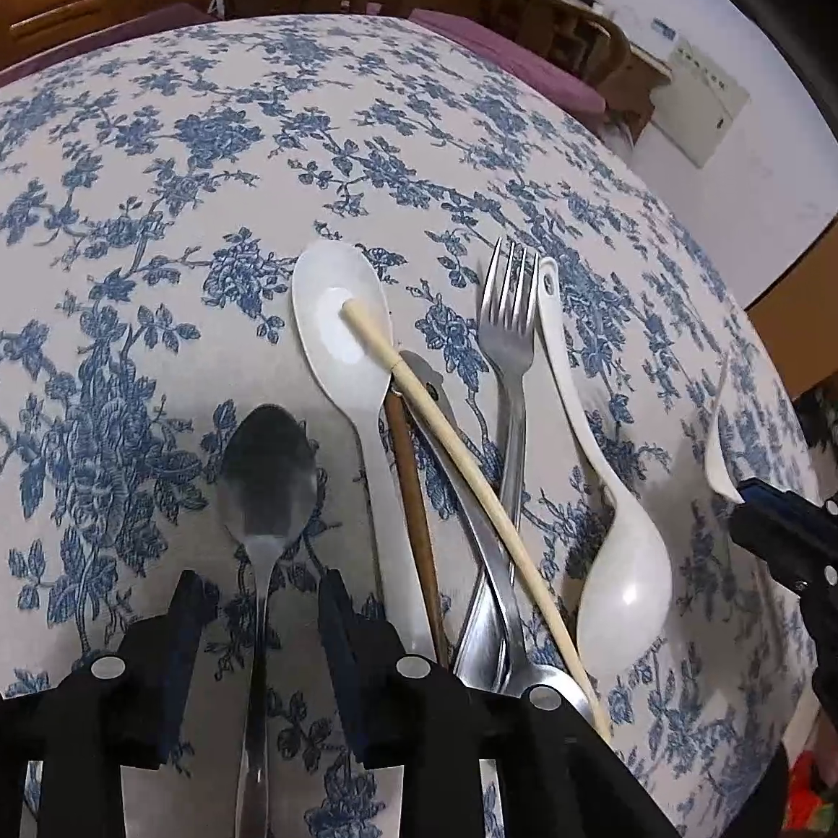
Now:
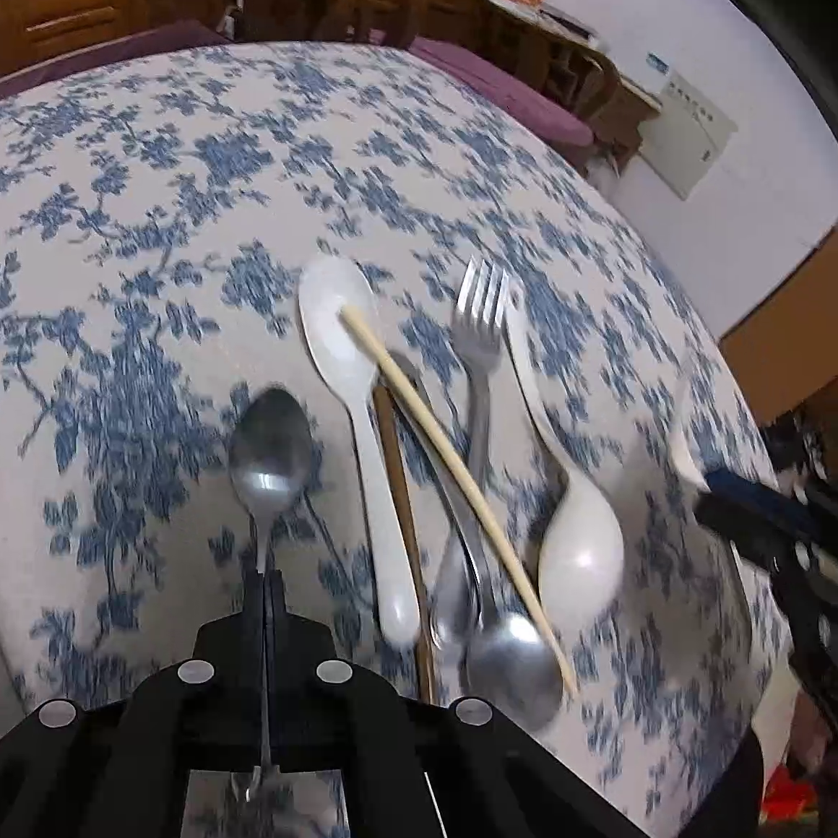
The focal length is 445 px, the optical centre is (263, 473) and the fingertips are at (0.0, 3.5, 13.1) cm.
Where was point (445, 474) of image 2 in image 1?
[470, 501]
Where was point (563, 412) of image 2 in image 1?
[605, 417]
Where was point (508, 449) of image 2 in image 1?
[545, 466]
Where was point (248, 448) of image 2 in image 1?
[236, 481]
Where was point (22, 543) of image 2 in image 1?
out of view
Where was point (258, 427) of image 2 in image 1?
[247, 455]
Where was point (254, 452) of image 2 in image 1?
[243, 486]
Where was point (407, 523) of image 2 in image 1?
[426, 563]
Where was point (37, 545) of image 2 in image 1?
[5, 599]
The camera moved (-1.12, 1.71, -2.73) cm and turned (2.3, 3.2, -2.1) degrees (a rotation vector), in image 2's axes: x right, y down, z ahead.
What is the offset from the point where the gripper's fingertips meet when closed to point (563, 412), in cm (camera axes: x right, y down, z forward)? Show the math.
In image 1: (605, 417)
Lens distortion: significant, but it mostly cancels in the depth
With the camera's turn undone = (605, 417) rotated by (-2.3, -3.2, 2.1) degrees = (567, 448)
Parallax in y = 448 - 412 = 36 px
Pixels from centre = 448 - 473 = -25 px
Depth = (focal length * move down - pixels from centre * move ahead) / parallax = (445 * 1.71 - (-25) * (-2.73)) / 36 = (760.95 - 68.25) / 36 = 692.7 / 36 = 19.2 cm
Right of the camera: about 15.6 cm
Down from the camera: about -3.2 cm
From the fingertips = (right, down, depth) - fingertips = (15.6, -3.2, 19.2) - (0.0, 3.5, 13.1) = (15.6, -6.7, 6.1) cm
Is that point where the fingertips would close? no
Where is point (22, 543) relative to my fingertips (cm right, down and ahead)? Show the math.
In image 1: out of view, so can't triangulate
Depth by eye: about 14.7 cm
Right of the camera: about -9.0 cm
Down from the camera: about 2.6 cm
From the fingertips = (right, down, depth) - fingertips = (-9.0, 2.6, 14.7) - (0.0, 3.5, 13.1) = (-9.0, -0.9, 1.6) cm
Is that point where the fingertips would close? no
